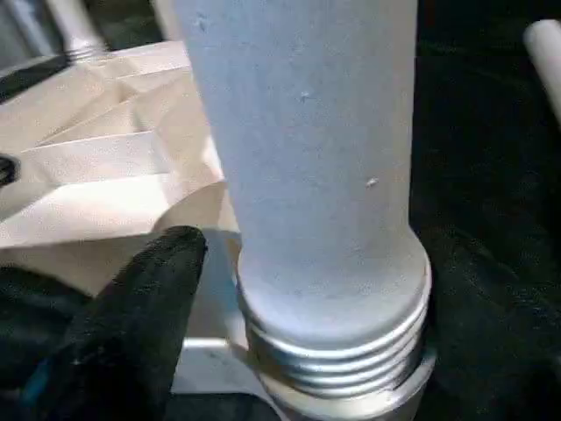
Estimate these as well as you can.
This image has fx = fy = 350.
(1) How far off is the spot at (348,403) from whoever took this picture? Use a full sentence.
Solution: The spot at (348,403) is at a depth of 0.074 m.
(2) Is the spot at (123,296) in excess of 0.1 m from the lens? Answer yes or no.
Solution: no
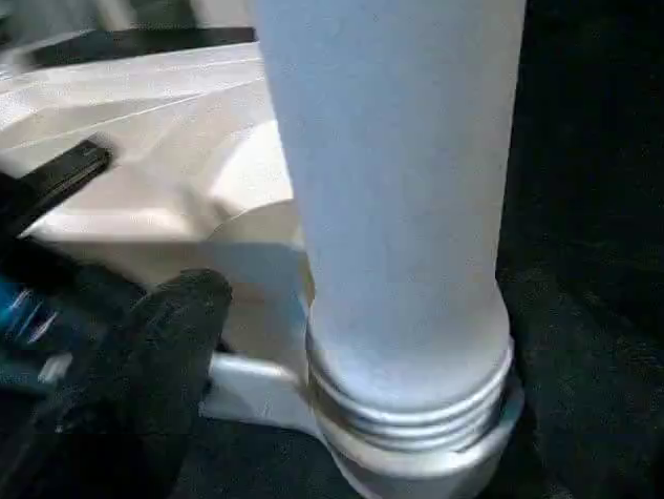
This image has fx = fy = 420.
(3) How far off is the spot at (199,458) from whoever took this picture? Use a full sentence.
Solution: The spot at (199,458) is at a depth of 0.153 m.
(4) Is the round socket at pixel (413,462) in excess of 0.04 m from the lens? Answer yes or no.
Solution: yes
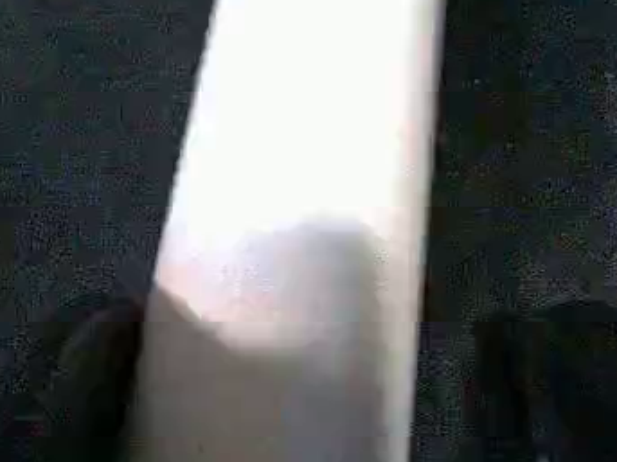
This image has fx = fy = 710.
(5) How far off is the spot at (267,430) from whoever took this picture? Use a full sentence.
Solution: The spot at (267,430) is at a depth of 0.078 m.
(6) Is the spot at (294,232) in excess of 0.11 m from the lens? Answer yes or no.
Solution: no
